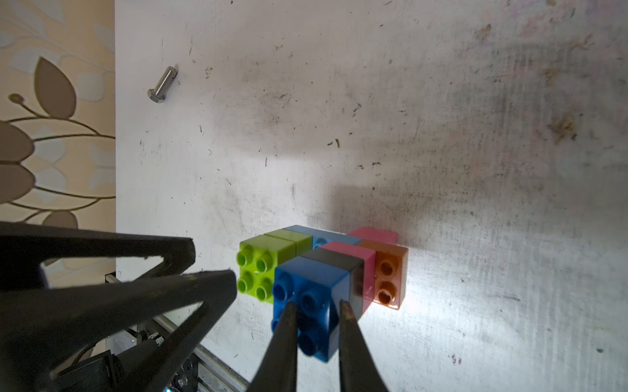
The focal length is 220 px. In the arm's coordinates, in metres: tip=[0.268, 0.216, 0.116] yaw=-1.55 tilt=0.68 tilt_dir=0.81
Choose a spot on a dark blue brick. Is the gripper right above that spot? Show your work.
Dark blue brick: at (319, 274)
Where the gripper would land: (320, 316)
Error right in the picture ≈ -0.003 m
Error up in the picture ≈ 0.015 m
Picture right, in the arm's axes = (cos(yaw), sin(yaw)) = (cos(-1.55), sin(-1.55)) = (0.021, -1.000)
Picture up, in the arm's axes = (-sin(yaw), cos(yaw)) = (1.000, 0.021)
Move = error right * picture right + error up * picture up = -0.003 * (0.021, -1.000) + 0.015 * (1.000, 0.021) = (0.015, 0.003) m
Target = tip + move = (0.268, 0.216) + (0.015, 0.003) = (0.283, 0.219) m
Distance to move = sqrt(0.015^2 + 0.003^2) = 0.015 m
Lined up (within 0.02 m)? 0.015 < 0.02, so yes
